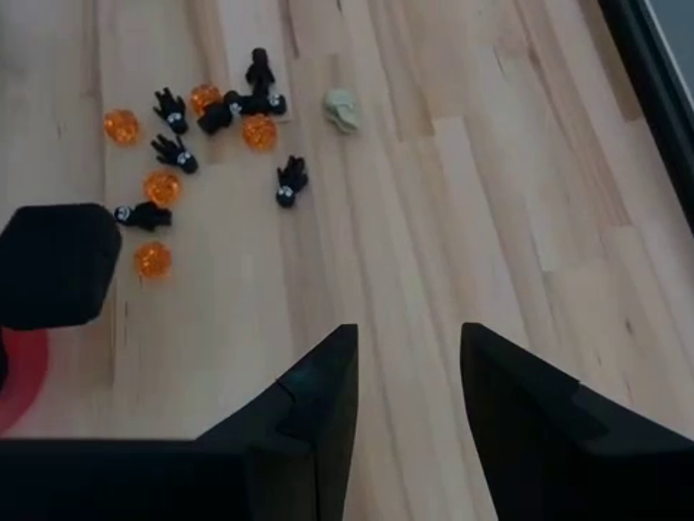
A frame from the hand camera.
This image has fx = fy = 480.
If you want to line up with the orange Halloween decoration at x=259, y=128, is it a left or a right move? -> Left, no doubt.
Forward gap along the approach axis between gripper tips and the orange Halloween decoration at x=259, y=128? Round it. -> 25 centimeters along the approach axis.
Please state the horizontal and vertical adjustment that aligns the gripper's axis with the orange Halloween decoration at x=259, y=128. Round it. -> You'd move 8 centimeters to the left and 3 centimeters up.
